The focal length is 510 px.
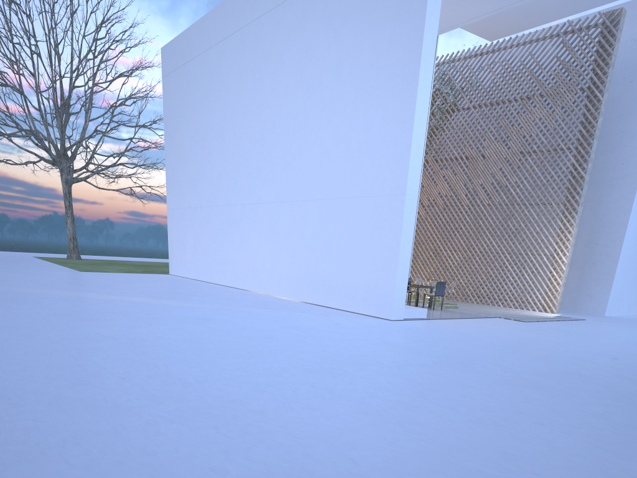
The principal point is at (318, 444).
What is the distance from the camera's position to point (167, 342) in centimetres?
398

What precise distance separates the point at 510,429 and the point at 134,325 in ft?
11.6

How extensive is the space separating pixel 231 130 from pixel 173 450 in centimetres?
857

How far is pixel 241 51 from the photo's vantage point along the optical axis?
7.99 metres

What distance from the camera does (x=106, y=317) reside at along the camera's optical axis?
501cm

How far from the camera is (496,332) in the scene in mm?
5789

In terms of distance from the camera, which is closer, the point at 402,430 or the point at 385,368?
the point at 402,430

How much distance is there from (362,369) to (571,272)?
299 inches

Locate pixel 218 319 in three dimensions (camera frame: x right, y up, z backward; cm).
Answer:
(-105, 131, -535)

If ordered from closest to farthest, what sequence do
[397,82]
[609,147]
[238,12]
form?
1. [397,82]
2. [238,12]
3. [609,147]

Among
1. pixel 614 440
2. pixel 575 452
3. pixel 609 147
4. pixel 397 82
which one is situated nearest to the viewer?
pixel 575 452

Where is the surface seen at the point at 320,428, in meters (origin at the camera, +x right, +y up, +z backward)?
(0.01, 0.07, -2.28)

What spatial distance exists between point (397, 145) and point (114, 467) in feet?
17.9

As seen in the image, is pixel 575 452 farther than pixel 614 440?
No

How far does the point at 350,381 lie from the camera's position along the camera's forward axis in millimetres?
3152

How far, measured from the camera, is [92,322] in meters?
4.67

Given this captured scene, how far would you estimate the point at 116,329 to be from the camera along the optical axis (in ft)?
14.4

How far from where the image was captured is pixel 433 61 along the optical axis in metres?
5.36

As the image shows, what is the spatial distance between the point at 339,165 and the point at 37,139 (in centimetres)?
1135

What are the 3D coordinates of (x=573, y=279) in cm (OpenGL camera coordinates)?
(459, 298, -922)

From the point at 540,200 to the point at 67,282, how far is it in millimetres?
7870

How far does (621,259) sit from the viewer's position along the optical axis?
28.2 ft

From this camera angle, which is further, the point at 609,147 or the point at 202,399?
the point at 609,147
